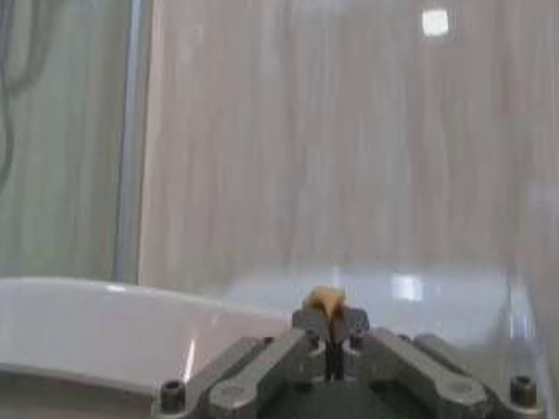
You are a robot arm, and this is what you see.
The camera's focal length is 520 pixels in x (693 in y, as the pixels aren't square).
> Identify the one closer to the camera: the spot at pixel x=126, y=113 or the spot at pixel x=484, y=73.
the spot at pixel x=484, y=73
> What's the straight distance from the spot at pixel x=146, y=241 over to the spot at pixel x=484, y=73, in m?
0.724m
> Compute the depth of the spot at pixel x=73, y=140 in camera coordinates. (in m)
1.069m
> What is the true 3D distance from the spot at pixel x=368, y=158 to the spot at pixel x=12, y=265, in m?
0.652m
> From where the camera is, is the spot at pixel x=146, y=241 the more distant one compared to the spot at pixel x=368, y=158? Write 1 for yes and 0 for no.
1
